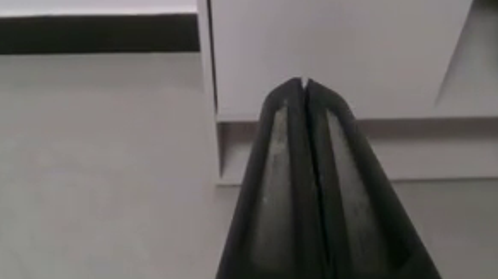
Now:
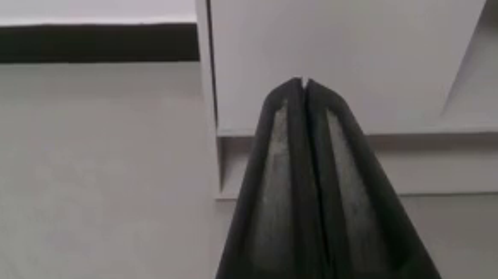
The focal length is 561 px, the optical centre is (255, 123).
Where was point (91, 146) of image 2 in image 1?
[92, 135]
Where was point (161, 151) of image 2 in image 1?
[162, 140]
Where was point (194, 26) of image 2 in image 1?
[194, 16]
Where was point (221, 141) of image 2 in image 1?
[221, 126]
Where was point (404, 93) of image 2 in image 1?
[399, 79]
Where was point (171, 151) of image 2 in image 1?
[172, 140]
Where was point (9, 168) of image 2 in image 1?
[12, 157]
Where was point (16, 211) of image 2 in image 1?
[19, 199]
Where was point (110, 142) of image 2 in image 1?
[111, 132]
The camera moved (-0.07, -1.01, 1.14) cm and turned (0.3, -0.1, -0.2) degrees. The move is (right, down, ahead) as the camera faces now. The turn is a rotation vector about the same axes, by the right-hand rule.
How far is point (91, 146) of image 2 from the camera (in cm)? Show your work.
In image 1: (92, 135)
Lens distortion: small
Corrected for the turn = (92, 135) rotated by (-0.3, 0.1, 0.2) degrees = (93, 137)
Shift in y = 137 - 146 = -9 px, too small to triangulate
Estimated depth ≈ 69.0 cm
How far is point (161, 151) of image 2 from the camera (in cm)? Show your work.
In image 1: (162, 140)
Lens distortion: small
Corrected for the turn = (162, 140) rotated by (-0.3, 0.1, 0.2) degrees = (163, 143)
Shift in y = 143 - 151 = -8 px, too small to triangulate
Estimated depth ≈ 68.7 cm
